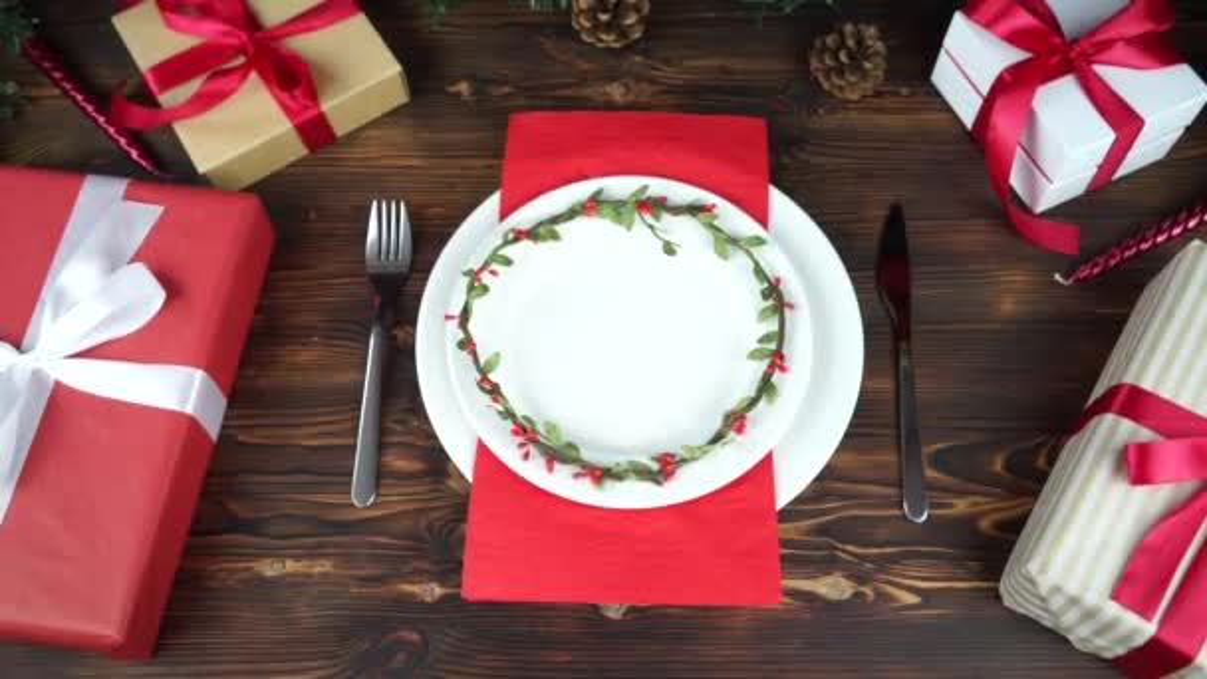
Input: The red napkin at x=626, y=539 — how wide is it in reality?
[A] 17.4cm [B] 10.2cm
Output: [A]
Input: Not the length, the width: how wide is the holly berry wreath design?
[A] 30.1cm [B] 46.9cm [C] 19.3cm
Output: [C]
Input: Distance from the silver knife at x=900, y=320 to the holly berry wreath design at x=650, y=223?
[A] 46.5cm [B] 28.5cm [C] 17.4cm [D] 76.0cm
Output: [C]
